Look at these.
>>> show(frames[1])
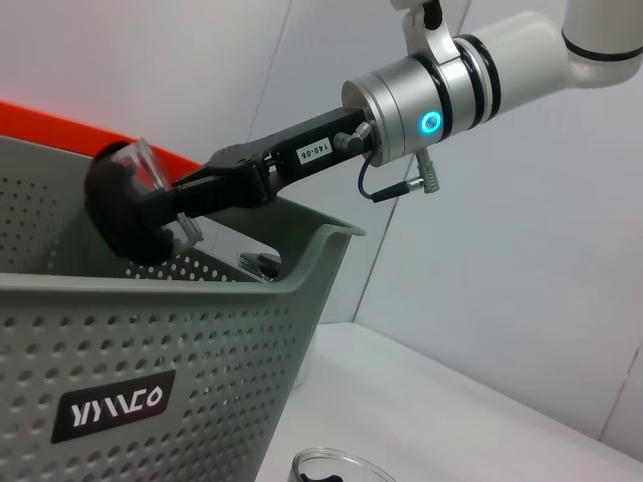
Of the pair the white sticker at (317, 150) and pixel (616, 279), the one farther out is pixel (616, 279).
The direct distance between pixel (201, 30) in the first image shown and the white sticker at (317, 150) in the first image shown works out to 9.3 in.
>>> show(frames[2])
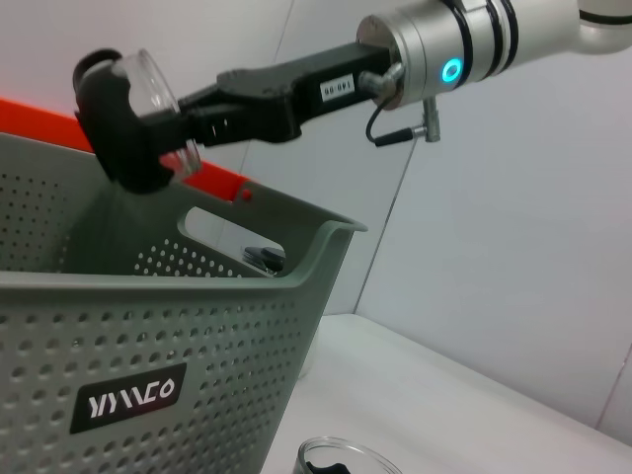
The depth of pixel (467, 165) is 36.4 in.
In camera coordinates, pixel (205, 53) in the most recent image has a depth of 22.5 in.
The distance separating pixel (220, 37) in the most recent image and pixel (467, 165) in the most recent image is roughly 19.0 in.
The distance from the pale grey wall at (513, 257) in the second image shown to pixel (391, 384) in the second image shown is 12.0 in.
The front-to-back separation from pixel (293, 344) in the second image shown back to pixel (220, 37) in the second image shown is 8.2 in.
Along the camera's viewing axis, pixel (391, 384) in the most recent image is 28.5 in out.
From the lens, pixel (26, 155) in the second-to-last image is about 17.7 in away.
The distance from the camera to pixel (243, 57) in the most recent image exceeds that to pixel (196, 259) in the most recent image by 5.0 in.
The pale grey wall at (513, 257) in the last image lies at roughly 35.2 in from the camera.
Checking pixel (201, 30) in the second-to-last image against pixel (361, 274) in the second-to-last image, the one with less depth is pixel (201, 30) in the second-to-last image.
